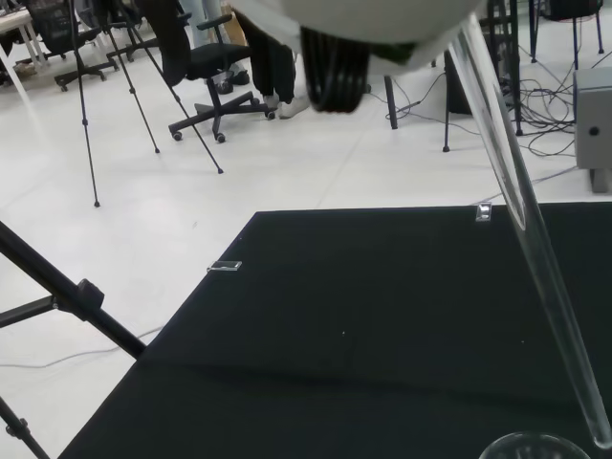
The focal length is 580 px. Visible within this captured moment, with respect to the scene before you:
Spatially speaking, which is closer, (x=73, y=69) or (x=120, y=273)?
(x=120, y=273)

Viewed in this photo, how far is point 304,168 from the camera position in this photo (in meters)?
2.86

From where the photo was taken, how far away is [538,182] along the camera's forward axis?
2.31m

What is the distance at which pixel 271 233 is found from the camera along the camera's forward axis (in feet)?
2.78

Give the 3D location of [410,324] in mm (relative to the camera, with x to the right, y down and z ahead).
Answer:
(107, 99, 614)

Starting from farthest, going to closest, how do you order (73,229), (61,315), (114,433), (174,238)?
(73,229), (174,238), (61,315), (114,433)

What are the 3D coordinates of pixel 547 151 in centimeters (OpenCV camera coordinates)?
(101.8, -33.8, 251.2)

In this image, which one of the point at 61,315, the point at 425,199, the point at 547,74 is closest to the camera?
the point at 61,315

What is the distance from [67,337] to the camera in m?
2.05

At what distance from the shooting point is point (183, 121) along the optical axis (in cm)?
356.9

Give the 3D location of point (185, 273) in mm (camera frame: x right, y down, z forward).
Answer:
(-480, 169, 2268)

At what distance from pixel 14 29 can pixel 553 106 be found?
5.60m

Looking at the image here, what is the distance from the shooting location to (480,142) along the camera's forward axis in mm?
2699

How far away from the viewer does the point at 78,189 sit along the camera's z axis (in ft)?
10.75

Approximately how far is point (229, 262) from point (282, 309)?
14.9 cm

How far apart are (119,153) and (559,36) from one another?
2.94 m

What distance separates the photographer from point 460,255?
2.302 ft

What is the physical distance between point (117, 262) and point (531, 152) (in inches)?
71.84

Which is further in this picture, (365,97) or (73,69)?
(73,69)

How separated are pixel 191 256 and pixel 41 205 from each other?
1.31 meters

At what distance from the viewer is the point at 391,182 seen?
8.368ft

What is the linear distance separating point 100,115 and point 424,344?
14.476ft

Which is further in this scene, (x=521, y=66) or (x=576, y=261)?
(x=521, y=66)
